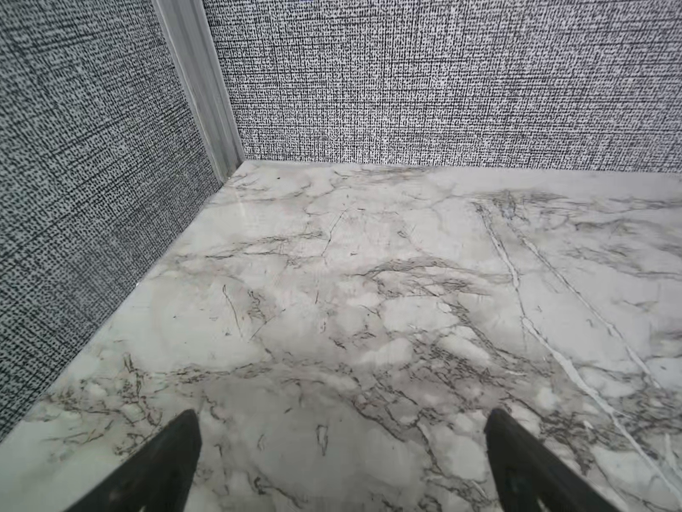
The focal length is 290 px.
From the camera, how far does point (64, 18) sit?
235mm

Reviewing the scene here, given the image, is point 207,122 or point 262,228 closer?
point 262,228

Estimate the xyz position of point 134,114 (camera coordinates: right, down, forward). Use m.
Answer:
(-0.219, -0.139, 0.299)

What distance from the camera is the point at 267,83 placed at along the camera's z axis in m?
0.39

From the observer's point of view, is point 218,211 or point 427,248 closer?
point 427,248

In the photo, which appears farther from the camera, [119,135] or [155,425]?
[119,135]

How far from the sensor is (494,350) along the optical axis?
202 millimetres

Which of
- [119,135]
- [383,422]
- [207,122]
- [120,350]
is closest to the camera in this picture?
[383,422]

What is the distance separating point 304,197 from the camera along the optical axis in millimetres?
357

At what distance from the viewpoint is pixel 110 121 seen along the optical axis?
278 mm

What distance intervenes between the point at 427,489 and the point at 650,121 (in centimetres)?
45.6

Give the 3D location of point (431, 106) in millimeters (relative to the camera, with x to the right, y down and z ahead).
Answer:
(115, -180, 371)

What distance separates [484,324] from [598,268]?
0.12 m

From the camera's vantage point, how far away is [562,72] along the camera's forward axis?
13.09 inches

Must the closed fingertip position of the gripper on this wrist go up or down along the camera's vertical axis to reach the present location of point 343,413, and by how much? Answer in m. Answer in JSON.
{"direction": "down", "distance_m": 0.041}

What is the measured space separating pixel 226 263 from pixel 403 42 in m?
0.31

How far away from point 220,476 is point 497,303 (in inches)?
8.71

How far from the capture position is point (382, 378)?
7.57 inches

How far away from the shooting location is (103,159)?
0.902ft

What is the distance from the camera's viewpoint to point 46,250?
234 mm

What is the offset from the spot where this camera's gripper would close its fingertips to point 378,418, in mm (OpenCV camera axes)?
(24, 42, 81)

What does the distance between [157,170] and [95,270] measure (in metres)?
0.12

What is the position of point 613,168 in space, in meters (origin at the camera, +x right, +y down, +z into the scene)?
(0.349, -0.106, 0.374)

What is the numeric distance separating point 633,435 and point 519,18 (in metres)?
0.36

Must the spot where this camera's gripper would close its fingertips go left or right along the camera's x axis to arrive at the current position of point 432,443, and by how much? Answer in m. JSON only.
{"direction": "right", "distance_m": 0.054}

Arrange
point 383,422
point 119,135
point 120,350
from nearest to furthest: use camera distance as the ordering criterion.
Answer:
point 383,422
point 120,350
point 119,135

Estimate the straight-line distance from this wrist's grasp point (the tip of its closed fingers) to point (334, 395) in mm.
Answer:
98
